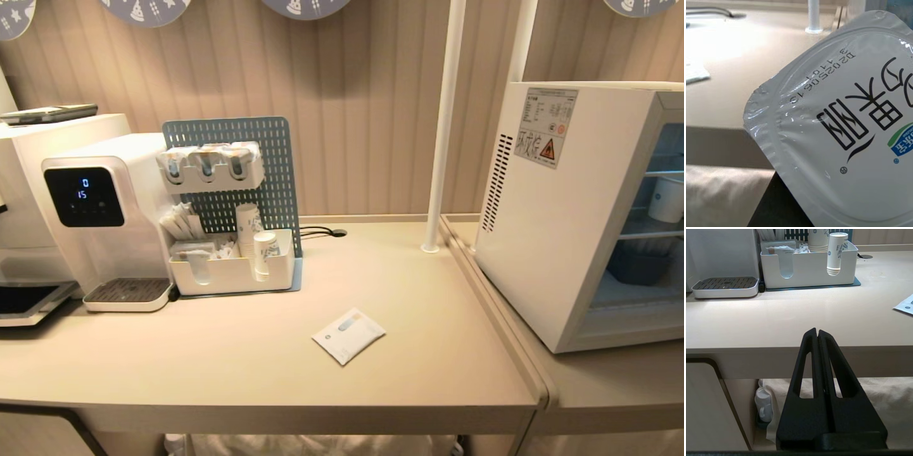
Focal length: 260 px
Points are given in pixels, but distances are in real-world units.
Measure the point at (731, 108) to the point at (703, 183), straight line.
373 mm.

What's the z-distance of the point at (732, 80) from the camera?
559 mm.

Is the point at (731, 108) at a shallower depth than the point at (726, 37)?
Yes.

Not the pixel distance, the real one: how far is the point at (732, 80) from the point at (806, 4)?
550 mm.

